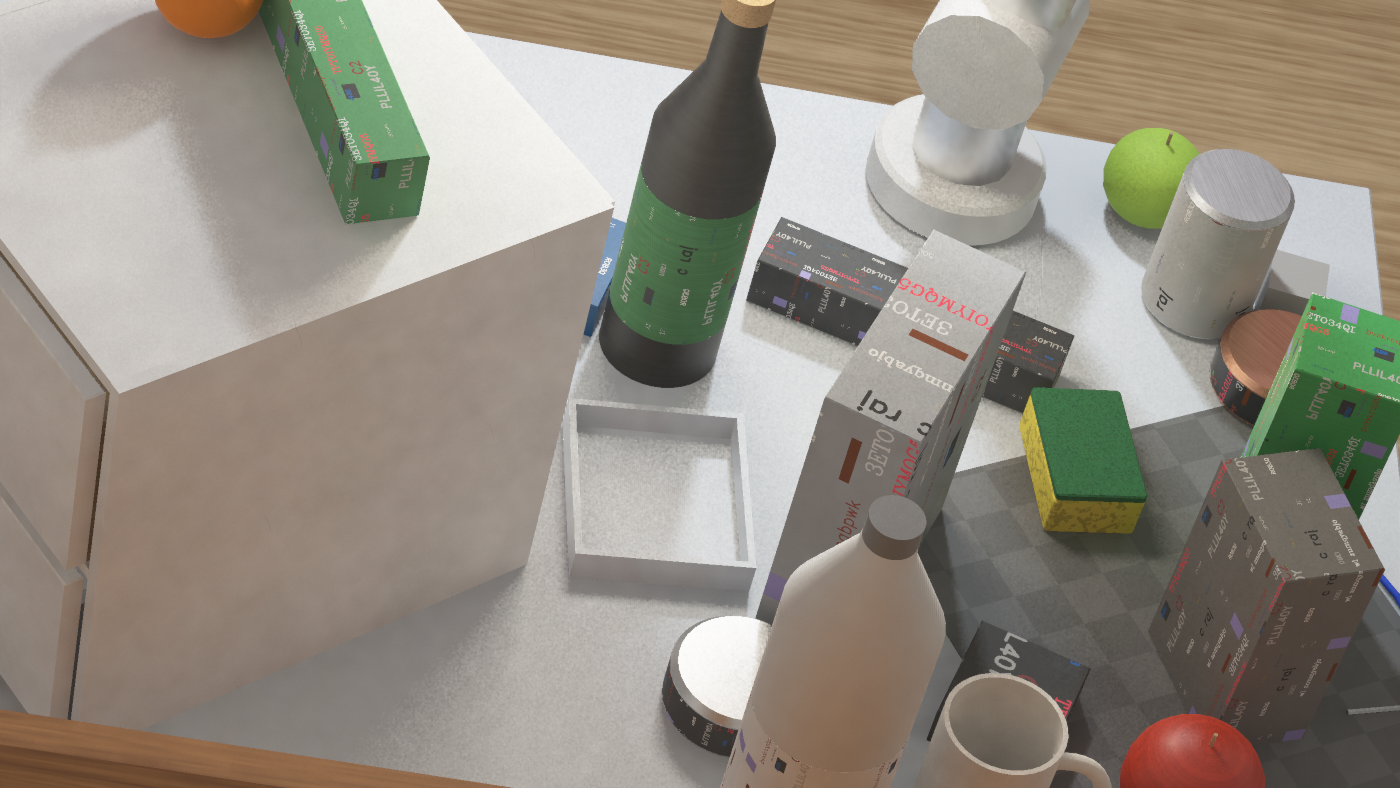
Which one is more in the foreground, the can located at (x=1217, y=242) or the bottle located at (x=844, y=662)? bottle
how far apart the box located at (x=1266, y=595) and the can located at (x=1217, y=242)
Measure in m. 0.34
Pixel (x=402, y=205) — depth (m)? 2.08
I'd like the distance from the camera to the box located at (x=1266, y=595). Measure in m. 2.24
From the camera's point of view, which is nearer: pixel (x=903, y=88) or pixel (x=331, y=350)? pixel (x=331, y=350)
